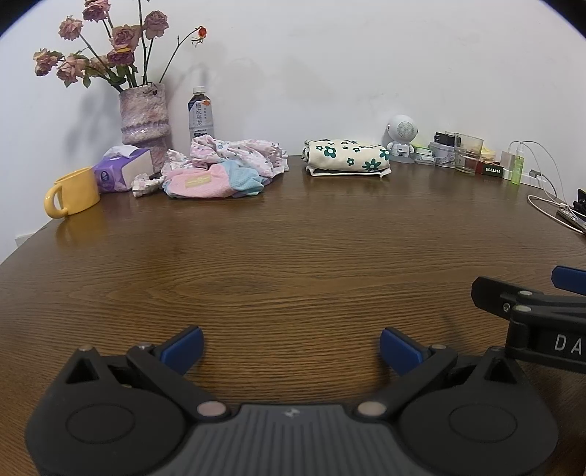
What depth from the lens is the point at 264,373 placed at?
146 millimetres

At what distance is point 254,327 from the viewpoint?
0.18m

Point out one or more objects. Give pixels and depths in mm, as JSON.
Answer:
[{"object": "bare wooden bench", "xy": [293, 264], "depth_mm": 241}]

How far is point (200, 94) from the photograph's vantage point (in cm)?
56.4

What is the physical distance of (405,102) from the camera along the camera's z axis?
2.070ft

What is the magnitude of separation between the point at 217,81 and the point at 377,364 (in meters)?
0.75

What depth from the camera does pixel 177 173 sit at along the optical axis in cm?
41.9

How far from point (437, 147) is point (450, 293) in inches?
25.27

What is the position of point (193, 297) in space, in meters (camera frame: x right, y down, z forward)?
(-0.078, 0.025, 0.203)

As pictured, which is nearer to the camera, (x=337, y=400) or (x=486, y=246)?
(x=337, y=400)

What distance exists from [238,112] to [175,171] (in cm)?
33.5

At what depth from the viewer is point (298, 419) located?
0.188 feet

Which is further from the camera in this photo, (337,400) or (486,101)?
(486,101)

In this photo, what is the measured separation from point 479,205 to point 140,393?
0.51 meters

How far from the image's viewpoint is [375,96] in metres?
0.62

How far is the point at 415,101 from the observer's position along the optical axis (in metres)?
0.63

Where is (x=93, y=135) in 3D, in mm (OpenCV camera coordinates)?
(-630, -411, 615)

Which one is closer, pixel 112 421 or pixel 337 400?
pixel 112 421
